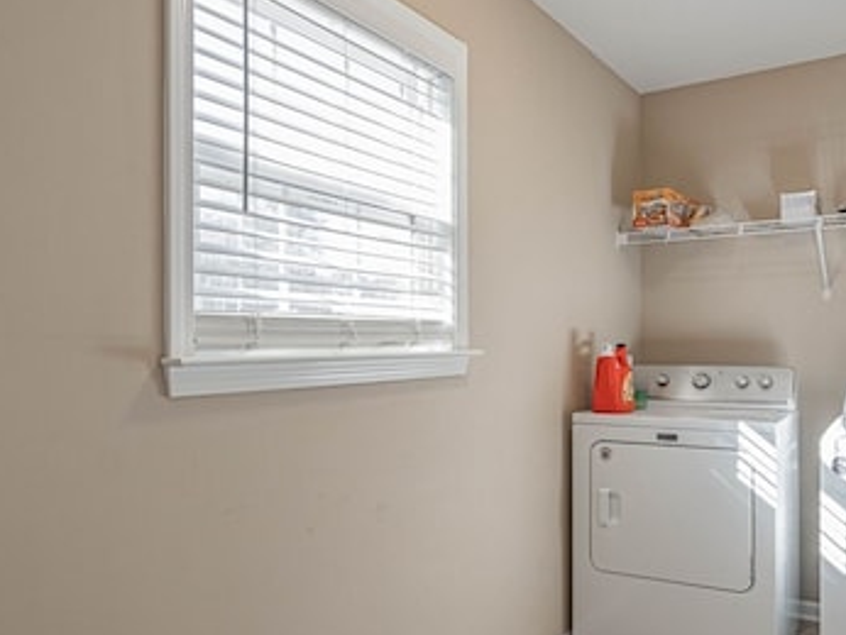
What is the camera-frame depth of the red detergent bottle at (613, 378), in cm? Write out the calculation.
Edge pixels: (616, 343), (616, 413)
Actual size across the line of sight ≈ 27.5 cm
Size in the image = 413 − 343 = 70 px
Focal length ≈ 710 px
Distance = focal length × actual size / size in the image = 710 × 27.5 / 70 = 278.9 cm
